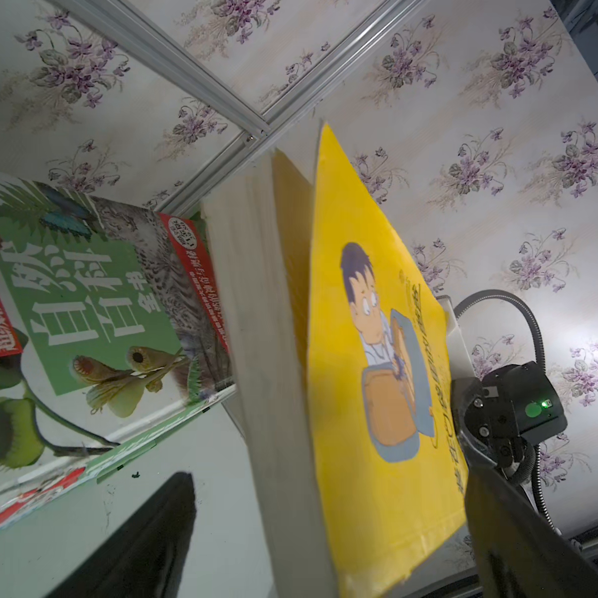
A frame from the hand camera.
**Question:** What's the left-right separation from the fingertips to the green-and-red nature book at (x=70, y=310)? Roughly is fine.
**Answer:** left by 16 cm

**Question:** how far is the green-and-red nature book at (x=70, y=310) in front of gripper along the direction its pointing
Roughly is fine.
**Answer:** 12 cm

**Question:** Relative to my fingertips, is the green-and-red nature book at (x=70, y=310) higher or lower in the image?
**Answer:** higher

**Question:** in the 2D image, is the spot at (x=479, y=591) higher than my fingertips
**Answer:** no

